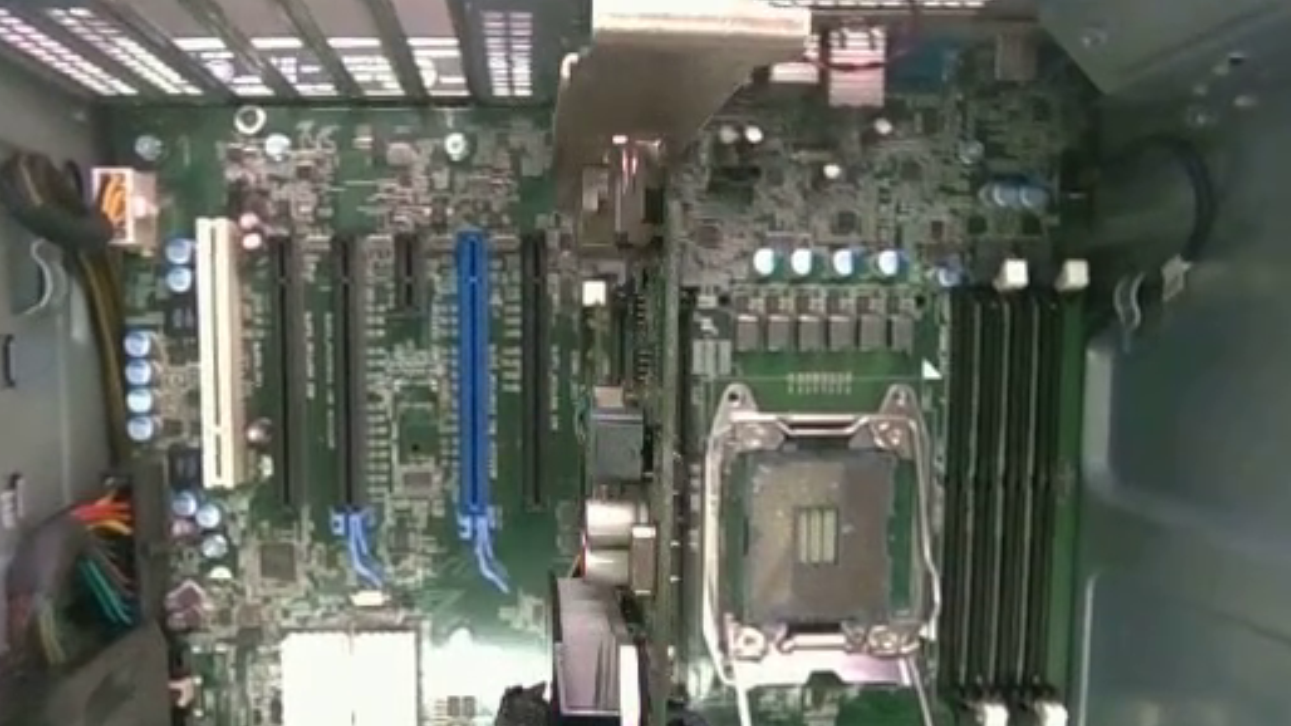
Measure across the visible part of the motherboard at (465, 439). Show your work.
Physical span: about 31.5 cm
Endpoints: (130, 436), (1072, 447)
Apparent span = sqrt((1072 - 130)^2 + (447 - 436)^2) = 942 px
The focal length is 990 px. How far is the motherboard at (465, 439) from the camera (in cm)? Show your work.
Distance from the camera = focal length * physical span / apparent span = 990 * 31.5 / 942 = 33.1 cm
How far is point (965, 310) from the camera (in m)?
0.327
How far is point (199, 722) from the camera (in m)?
0.338
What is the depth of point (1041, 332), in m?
0.330
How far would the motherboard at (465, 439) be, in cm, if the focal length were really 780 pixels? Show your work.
Distance from the camera = focal length * physical span / apparent span = 780 * 31.5 / 942 = 26.1 cm
